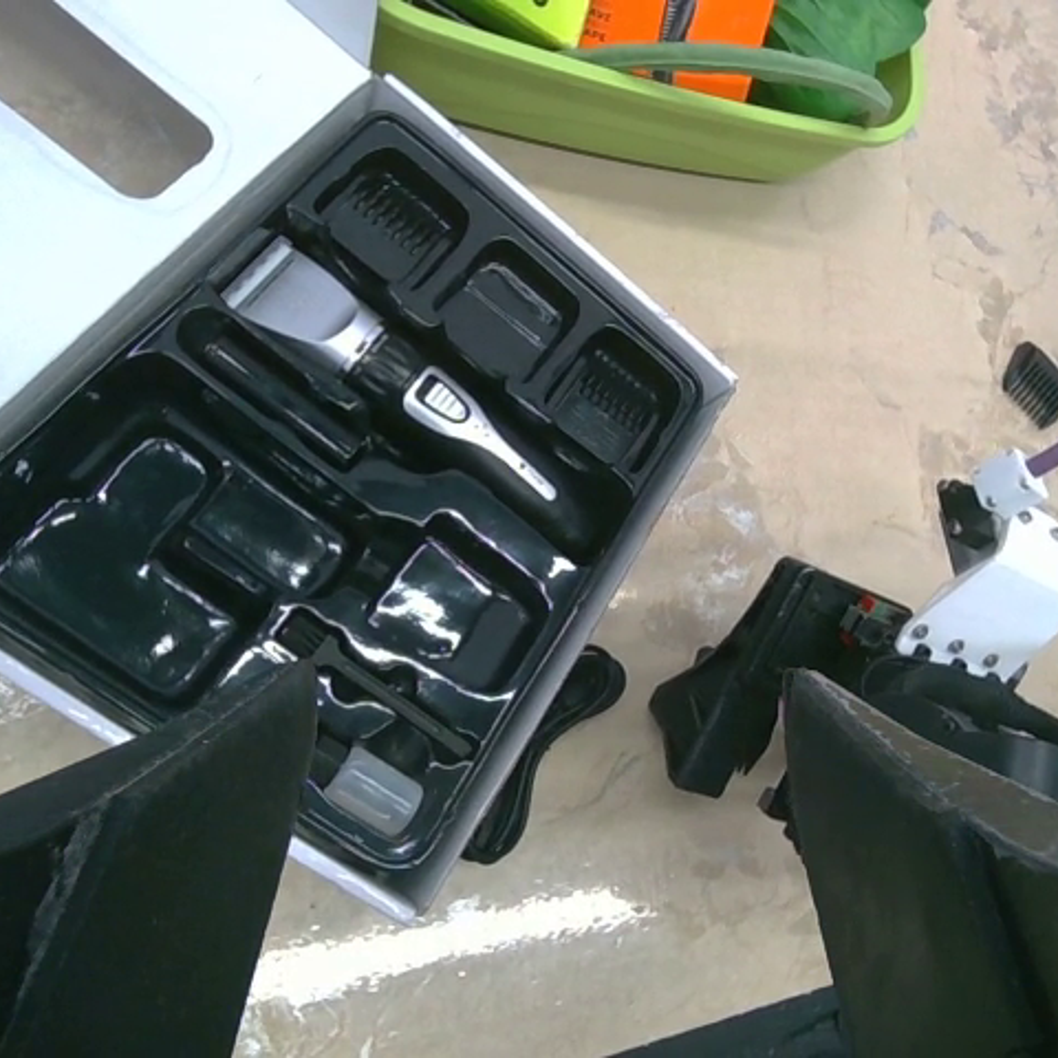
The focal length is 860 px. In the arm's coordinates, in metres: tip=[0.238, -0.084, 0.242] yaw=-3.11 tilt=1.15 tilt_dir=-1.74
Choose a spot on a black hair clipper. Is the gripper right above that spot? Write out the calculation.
Black hair clipper: pixel (366, 360)
Where the gripper would land: (358, 728)
Offset right in the image ≈ -0.008 m
Offset up in the image ≈ 0.142 m
Image right, in the arm's axes = (cos(yaw), sin(yaw)) = (cos(-3.11), sin(-3.11)) = (-1.000, -0.032)
Image up, in the arm's axes = (-sin(yaw), cos(yaw)) = (0.032, -1.000)
Move = offset right × image right + offset up × image up = -0.008 × (-1.000, -0.032) + 0.142 × (0.032, -1.000) = (0.013, -0.142) m
Target = tip + move = (0.238, -0.084) + (0.013, -0.142) = (0.251, -0.226) m
Length of the move = √(0.013² + (-0.142)²) = 0.143 m
Lined up (within 0.02 m)? 0.143 ≥ 0.02, so no
